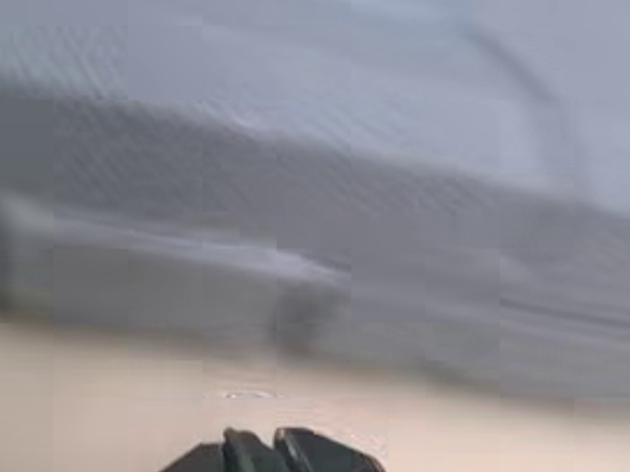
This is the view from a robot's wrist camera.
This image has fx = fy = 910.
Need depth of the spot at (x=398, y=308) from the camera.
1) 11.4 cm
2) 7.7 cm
1
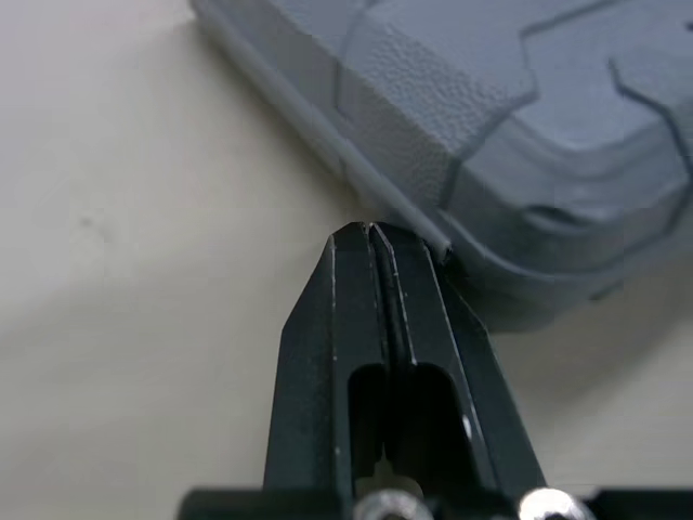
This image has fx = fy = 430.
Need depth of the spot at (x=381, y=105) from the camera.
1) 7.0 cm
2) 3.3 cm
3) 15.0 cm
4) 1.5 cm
1
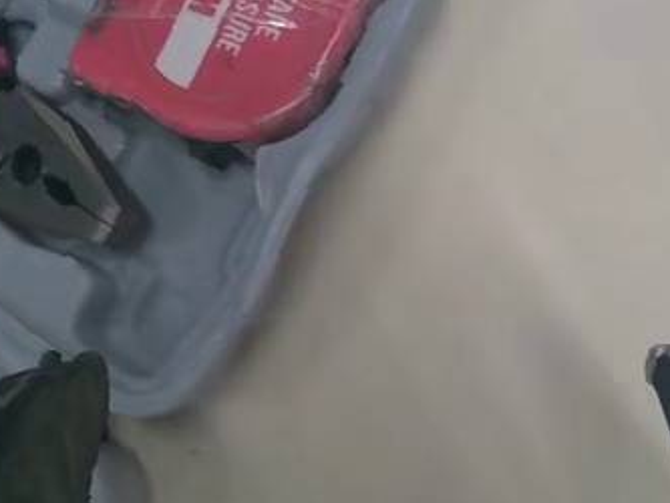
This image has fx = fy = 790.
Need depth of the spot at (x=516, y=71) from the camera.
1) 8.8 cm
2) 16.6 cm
2
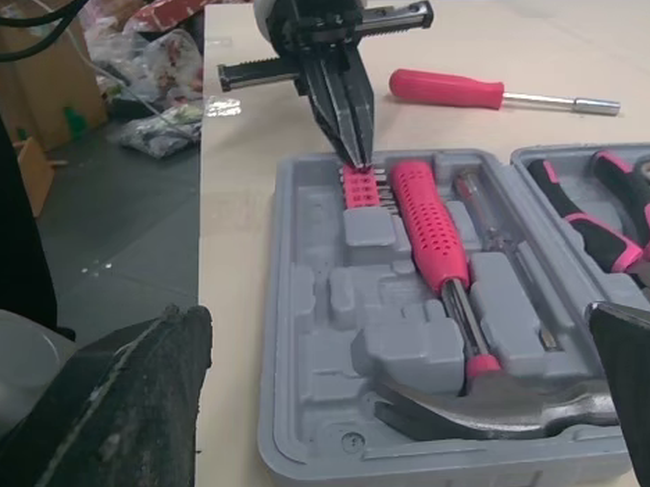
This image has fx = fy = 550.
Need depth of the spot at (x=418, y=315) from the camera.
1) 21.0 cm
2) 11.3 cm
1
